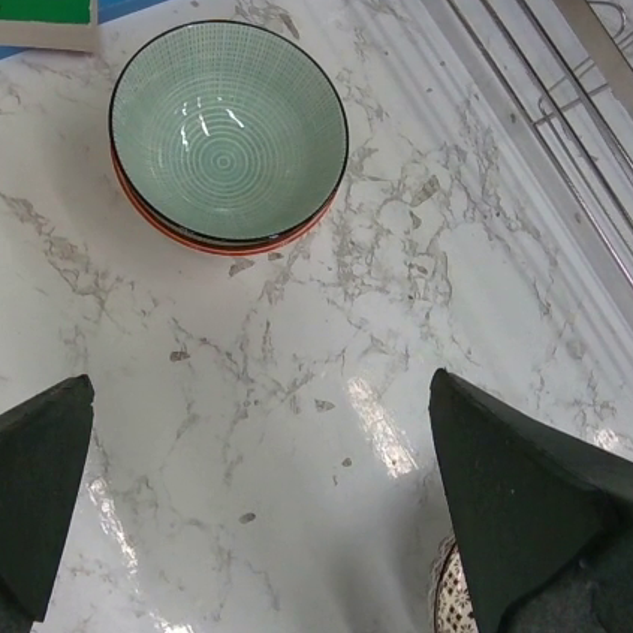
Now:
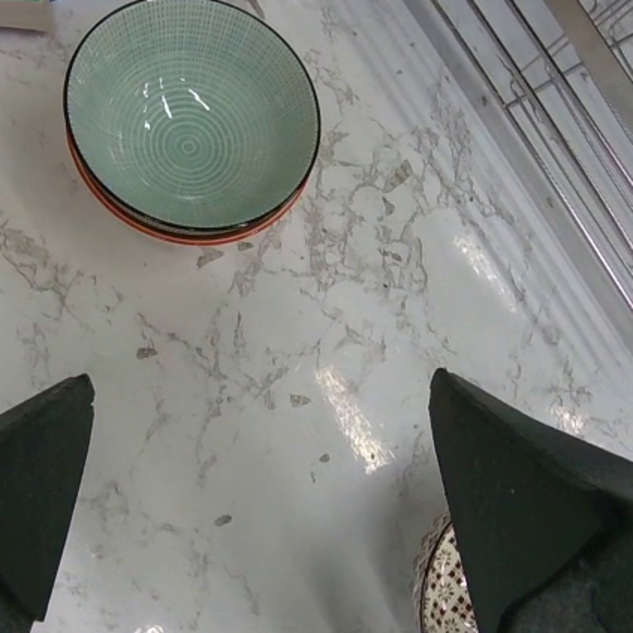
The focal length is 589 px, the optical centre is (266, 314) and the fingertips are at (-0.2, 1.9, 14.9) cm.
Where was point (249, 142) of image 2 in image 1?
[281, 158]
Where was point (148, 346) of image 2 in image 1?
[181, 349]
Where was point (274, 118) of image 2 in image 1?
[305, 135]
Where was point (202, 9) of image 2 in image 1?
[239, 34]
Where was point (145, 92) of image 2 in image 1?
[184, 110]
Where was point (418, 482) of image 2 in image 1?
[437, 490]
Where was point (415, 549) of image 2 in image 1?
[432, 553]
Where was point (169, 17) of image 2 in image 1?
[208, 41]
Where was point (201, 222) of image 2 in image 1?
[233, 233]
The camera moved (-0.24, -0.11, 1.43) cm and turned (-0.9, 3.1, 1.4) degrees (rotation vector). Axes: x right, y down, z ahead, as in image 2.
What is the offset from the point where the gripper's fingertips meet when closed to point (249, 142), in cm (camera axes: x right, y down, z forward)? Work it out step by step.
In image 1: (281, 158)
Lens distortion: small
Without the rotation = (281, 158) rotated by (0.9, -3.1, -1.4) degrees = (245, 148)
Disparity in y = 148 - 142 = 6 px, too small to triangulate
Depth ≈ 29.9 cm
Right of the camera = (x - centre x) · depth / focal length = (249 - 266) · 29.9 / 589 = -0.9 cm
Down from the camera = (y - centre y) · depth / focal length = (142 - 314) · 29.9 / 589 = -8.7 cm
From the fingertips = (right, down, depth) - fingertips = (-0.9, -8.7, 29.9) - (-0.2, 1.9, 14.9) = (-0.7, -10.6, 15.0) cm
Between the fingers? no
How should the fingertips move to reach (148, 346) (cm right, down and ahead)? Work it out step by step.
In image 1: (181, 349)
Lens distortion: small
Without the rotation = (181, 349) rotated by (0.9, -3.1, -1.4) degrees = (149, 342)
Disparity in y = 342 - 346 = -4 px, too small to triangulate
Depth ≈ 30.6 cm
Right of the camera = (x - centre x) · depth / focal length = (148 - 266) · 30.6 / 589 = -6.1 cm
Down from the camera = (y - centre y) · depth / focal length = (346 - 314) · 30.6 / 589 = 1.7 cm
From the fingertips = (right, down, depth) - fingertips = (-6.1, 1.7, 30.6) - (-0.2, 1.9, 14.9) = (-5.9, -0.2, 15.7) cm
Between the fingers? no
